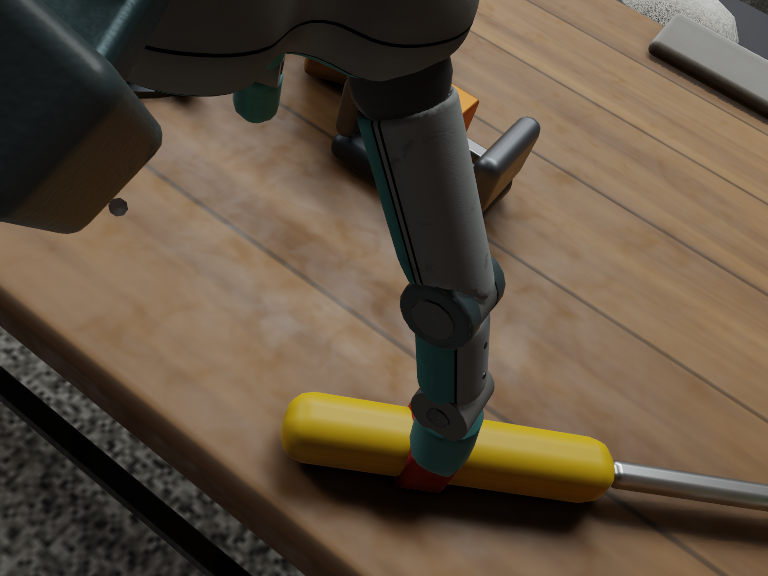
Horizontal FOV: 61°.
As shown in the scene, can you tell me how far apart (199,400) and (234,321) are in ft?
0.20

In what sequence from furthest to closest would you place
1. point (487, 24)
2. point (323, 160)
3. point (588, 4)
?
point (588, 4), point (487, 24), point (323, 160)

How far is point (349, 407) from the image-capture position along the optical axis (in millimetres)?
361

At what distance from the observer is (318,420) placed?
0.35 meters

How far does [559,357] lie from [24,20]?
45.3cm

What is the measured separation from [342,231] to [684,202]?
356mm

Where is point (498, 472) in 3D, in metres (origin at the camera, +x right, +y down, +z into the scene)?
(0.065, 0.104, 0.367)

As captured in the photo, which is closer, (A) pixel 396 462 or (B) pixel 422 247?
(B) pixel 422 247

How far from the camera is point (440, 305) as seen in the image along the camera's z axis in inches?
6.53

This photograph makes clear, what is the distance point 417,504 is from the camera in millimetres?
378

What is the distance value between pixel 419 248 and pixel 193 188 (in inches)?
14.47

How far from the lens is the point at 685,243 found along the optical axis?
0.60 meters

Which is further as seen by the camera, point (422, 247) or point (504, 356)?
point (504, 356)

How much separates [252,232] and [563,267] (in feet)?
0.82

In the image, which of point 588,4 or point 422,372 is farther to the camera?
point 588,4

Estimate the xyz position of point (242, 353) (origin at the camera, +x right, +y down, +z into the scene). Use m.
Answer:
(-0.089, 0.041, 0.411)

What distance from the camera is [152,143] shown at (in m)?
0.07

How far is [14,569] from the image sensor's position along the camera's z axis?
98.2 cm

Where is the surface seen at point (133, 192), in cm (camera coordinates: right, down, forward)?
(-18.1, -6.9, 46.9)

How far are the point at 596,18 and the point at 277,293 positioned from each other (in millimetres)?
636

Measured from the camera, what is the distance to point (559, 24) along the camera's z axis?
0.81 meters

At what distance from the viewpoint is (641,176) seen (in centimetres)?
64.5

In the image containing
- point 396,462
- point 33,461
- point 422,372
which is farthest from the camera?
point 33,461
